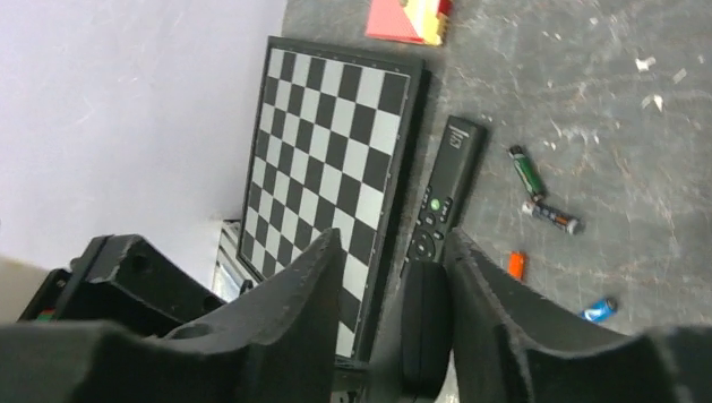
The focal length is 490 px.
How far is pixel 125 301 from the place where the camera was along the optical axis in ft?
0.589

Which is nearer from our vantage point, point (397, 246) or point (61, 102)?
point (397, 246)

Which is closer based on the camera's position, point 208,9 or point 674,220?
point 674,220

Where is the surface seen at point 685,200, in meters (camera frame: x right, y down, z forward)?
(0.183, 0.000, 0.255)

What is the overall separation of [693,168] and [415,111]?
227 millimetres

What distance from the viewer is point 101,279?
0.174 meters

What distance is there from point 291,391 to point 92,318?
4.96 inches

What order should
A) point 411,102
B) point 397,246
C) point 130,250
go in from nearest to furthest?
point 130,250 → point 411,102 → point 397,246

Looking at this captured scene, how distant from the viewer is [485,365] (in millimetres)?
80

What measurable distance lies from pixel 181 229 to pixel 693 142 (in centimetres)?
70.7

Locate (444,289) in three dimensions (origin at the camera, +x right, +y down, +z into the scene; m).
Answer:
(0.023, 0.022, 0.125)

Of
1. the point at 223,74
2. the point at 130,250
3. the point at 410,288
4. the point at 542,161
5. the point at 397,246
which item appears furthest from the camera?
the point at 223,74

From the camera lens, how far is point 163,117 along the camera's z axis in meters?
0.708

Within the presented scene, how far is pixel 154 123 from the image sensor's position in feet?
2.314

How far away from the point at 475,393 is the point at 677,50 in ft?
0.850

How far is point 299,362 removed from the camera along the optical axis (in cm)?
8.5

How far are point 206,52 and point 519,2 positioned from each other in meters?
0.491

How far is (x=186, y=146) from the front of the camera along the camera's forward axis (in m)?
0.742

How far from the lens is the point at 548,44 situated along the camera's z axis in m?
0.326

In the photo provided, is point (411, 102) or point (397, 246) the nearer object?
point (411, 102)

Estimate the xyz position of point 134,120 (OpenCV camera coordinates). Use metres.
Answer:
(-0.301, -0.111, 0.690)

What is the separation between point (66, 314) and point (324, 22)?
18.62 inches

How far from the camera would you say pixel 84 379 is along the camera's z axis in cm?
3.5
